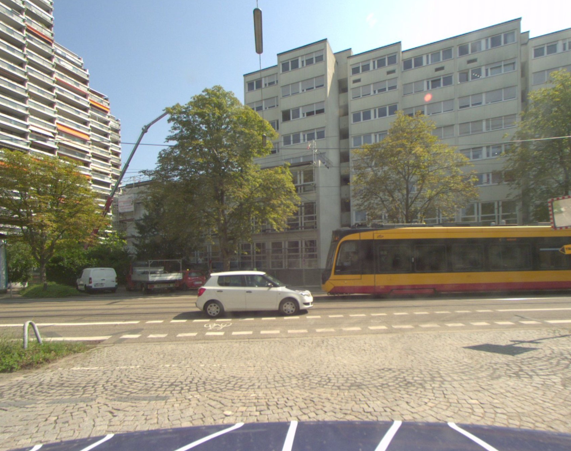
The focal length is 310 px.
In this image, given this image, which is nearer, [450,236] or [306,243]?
[450,236]

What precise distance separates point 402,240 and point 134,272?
17.8 m

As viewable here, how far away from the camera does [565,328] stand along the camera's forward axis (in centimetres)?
762

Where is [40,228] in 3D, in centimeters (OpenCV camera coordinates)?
(-1682, 34, 2172)

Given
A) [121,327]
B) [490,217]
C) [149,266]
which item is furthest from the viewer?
[490,217]

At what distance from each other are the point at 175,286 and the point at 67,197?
11031mm

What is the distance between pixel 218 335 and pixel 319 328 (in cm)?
286

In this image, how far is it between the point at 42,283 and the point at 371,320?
24.0m

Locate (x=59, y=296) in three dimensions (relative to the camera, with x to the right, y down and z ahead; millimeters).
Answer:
(-14058, 4471, 19025)

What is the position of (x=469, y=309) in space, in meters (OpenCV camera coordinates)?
(6.82, 3.12, 10.81)

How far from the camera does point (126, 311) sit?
12297 millimetres

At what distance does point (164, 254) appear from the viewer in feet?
92.8

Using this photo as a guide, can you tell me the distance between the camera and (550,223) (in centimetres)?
682

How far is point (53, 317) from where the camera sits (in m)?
11.2

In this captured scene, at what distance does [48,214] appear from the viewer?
21.4 meters

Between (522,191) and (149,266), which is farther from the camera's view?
(522,191)

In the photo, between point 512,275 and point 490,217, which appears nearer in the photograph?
point 512,275

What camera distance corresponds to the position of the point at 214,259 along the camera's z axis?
38160 mm

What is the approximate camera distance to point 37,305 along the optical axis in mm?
15411

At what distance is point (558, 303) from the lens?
11673mm

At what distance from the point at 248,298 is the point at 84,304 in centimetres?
1072

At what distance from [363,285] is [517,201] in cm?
2203

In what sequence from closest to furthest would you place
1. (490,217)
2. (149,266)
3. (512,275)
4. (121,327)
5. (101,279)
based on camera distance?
1. (121,327)
2. (512,275)
3. (101,279)
4. (149,266)
5. (490,217)
